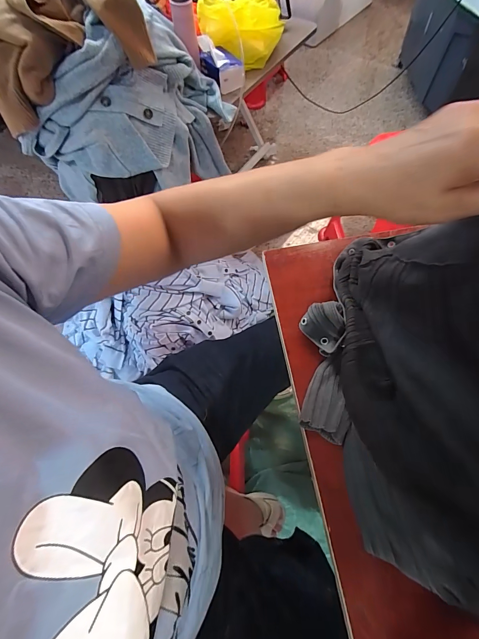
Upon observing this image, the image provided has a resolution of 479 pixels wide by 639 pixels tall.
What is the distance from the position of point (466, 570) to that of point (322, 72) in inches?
83.02

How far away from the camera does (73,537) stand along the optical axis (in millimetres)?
206

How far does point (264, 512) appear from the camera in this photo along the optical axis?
766 millimetres

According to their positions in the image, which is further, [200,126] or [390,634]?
[200,126]

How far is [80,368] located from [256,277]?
3.240 ft

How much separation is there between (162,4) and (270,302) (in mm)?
993

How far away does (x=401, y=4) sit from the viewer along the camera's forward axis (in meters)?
1.705

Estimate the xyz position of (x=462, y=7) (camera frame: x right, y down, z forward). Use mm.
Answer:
(774, -1083, 915)

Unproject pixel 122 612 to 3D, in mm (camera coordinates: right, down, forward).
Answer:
(-68, 174, 210)

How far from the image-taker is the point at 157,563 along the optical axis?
24.4 centimetres

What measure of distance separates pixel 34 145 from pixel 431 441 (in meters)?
0.982

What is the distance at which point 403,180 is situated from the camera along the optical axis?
0.608 feet

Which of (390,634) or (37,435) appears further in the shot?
(390,634)

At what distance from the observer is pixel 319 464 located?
0.381m

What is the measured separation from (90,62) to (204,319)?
70.1cm

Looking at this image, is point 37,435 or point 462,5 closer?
point 37,435

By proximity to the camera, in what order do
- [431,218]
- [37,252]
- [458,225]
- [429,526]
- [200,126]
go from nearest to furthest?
1. [431,218]
2. [37,252]
3. [458,225]
4. [429,526]
5. [200,126]

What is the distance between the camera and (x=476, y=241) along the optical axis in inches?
9.21

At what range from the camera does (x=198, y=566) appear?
334 millimetres

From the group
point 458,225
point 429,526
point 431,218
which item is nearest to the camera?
point 431,218

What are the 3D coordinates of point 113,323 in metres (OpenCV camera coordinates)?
(-0.403, -0.001, 1.055)

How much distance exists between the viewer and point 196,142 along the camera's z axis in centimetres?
86.3

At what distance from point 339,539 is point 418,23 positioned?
198.9 centimetres
